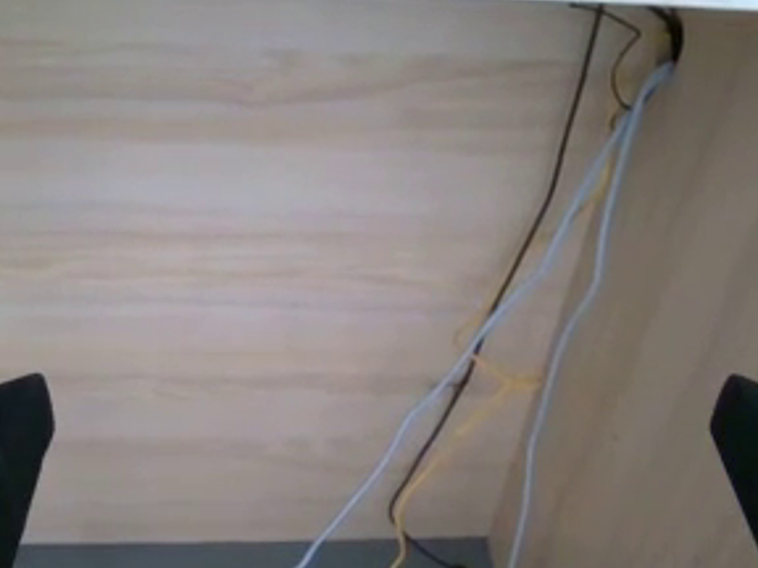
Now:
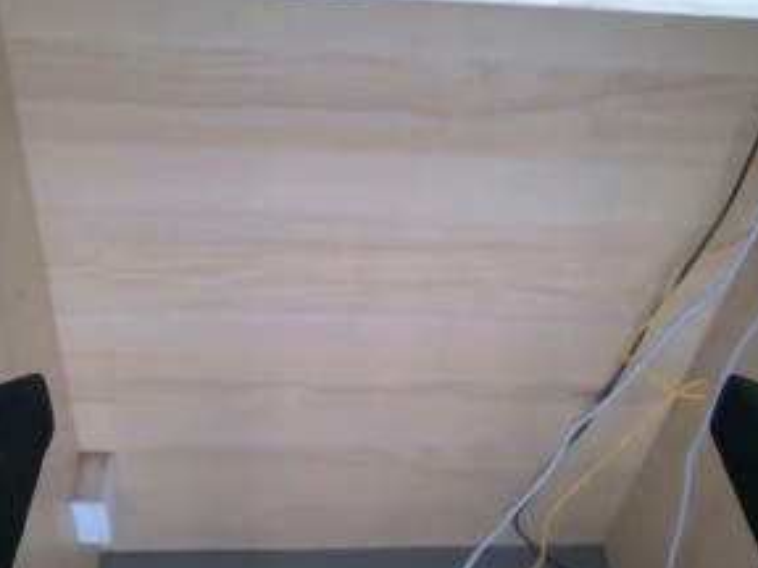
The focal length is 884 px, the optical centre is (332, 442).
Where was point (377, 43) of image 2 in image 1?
[168, 32]
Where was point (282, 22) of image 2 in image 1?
[69, 12]
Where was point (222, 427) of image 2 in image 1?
[79, 418]
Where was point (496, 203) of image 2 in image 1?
[317, 192]
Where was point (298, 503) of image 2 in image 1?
[170, 495]
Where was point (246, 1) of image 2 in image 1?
out of view
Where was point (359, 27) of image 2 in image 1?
[146, 17]
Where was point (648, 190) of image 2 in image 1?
[469, 178]
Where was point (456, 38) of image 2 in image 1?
[247, 26]
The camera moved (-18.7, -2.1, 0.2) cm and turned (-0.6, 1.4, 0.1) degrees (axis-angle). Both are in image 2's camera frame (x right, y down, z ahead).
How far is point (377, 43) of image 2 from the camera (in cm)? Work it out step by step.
Match in image 1: (168, 32)
Lens distortion: small
Corrected for the turn = (168, 32) rotated by (0.6, -1.4, -0.1) degrees = (144, 19)
Shift in x = 144 − 377 = -233 px
Pixels from centre = 144 − 332 = -188 px
Depth = (focal length × move right − pixels from centre × move ahead) / shift = (884 × (-18.7) − (-188) × 0.2) / (-233) = (-16530.8 − (-37.6)) / (-233) = -16493.2 / (-233) = 70.8 cm
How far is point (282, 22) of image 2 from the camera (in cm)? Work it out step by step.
Match in image 1: (69, 12)
Lens distortion: small
Corrected for the turn = (69, 12) rotated by (0.6, -1.4, -0.1) degrees = (43, -2)
Shift in x = 43 − 282 = -239 px
Pixels from centre = 43 − 332 = -289 px
Depth = (focal length × move right − pixels from centre × move ahead) / shift = (884 × (-18.7) − (-289) × 0.2) / (-239) = (-16530.8 − (-57.8)) / (-239) = -16473 / (-239) = 68.9 cm
